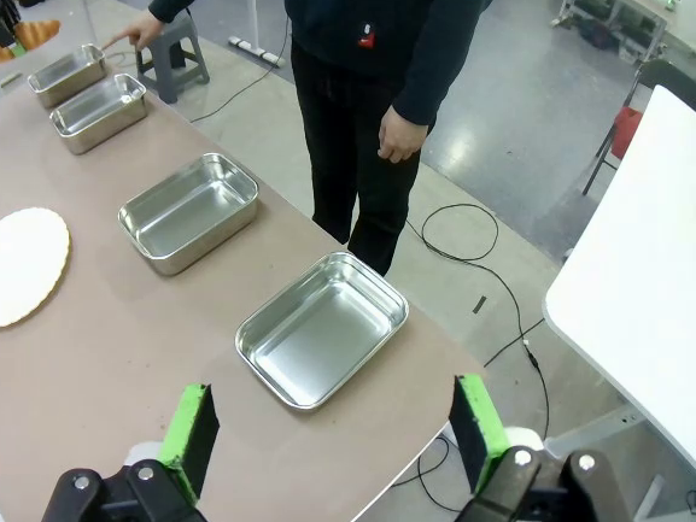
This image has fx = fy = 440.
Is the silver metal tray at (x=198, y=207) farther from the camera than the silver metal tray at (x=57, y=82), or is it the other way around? the silver metal tray at (x=57, y=82)
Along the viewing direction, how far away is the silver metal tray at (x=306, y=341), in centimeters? approximately 53.0 centimeters
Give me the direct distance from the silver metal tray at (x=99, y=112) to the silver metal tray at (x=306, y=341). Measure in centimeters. approximately 65.1 centimeters
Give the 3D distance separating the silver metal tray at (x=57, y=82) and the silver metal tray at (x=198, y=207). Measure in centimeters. approximately 52.4 centimeters
